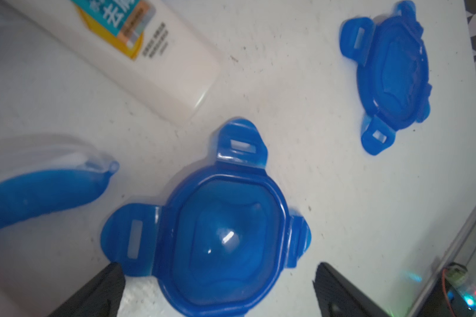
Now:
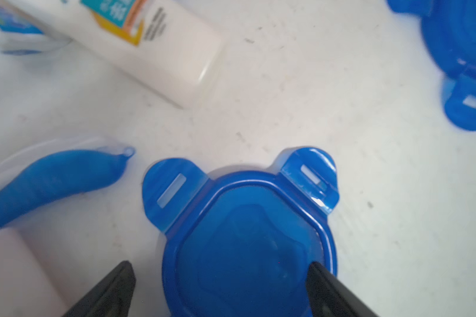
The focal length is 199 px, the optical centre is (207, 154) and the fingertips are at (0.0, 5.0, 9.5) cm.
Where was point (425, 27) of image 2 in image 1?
[359, 73]
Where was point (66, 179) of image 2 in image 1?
[39, 200]
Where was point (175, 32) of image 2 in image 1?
[177, 53]
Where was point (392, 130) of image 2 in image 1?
[330, 151]
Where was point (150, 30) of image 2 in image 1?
[150, 46]
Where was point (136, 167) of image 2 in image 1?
[118, 180]
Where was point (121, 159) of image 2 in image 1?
[106, 176]
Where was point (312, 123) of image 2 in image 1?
[278, 143]
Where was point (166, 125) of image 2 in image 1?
[150, 136]
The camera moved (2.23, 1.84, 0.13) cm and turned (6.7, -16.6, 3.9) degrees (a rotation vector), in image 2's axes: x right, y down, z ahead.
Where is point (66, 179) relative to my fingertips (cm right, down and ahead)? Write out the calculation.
In image 1: (39, 200)
Lens distortion: small
Corrected for the turn = (39, 200) rotated by (-6.7, 16.6, -3.9) degrees = (120, 223)
Parallax in x = 120 - 66 = 54 px
Pixels from centre = 120 - 207 = -87 px
Depth = (focal length * move right - pixels from centre * move ahead) / parallax = (199 * 2.23 - (-87) * 0.13) / 54 = (443.77 - (-11.31)) / 54 = 455.08 / 54 = 8.4 cm
Right of the camera = (x - centre x) * depth / focal length = (66 - 207) * 8.4 / 199 = -6.0 cm
Down from the camera = (y - centre y) * depth / focal length = (179 - 154) * 8.4 / 199 = 1.1 cm
Offset = (right, down, depth) - fingertips = (-6.0, 1.1, 8.4) - (0.0, 5.0, 9.5) = (-6.0, -3.9, -1.1) cm
Would the fingertips close on that exact spot? no
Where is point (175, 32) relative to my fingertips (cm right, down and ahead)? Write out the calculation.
In image 1: (177, 53)
Lens distortion: small
Corrected for the turn = (177, 53) rotated by (-6.7, 16.6, -3.9) degrees = (229, 82)
Parallax in x = 229 - 175 = 54 px
Pixels from centre = 229 - 207 = 22 px
Depth = (focal length * move right - pixels from centre * move ahead) / parallax = (199 * 2.23 - 22 * 0.13) / 54 = (443.77 - 2.86) / 54 = 440.91 / 54 = 8.2 cm
Right of the camera ≈ -1.3 cm
Down from the camera ≈ -4.7 cm
Offset = (right, down, depth) - fingertips = (-1.3, -4.7, 8.2) - (0.0, 5.0, 9.5) = (-1.3, -9.7, -1.3) cm
Would the fingertips close on that exact spot? no
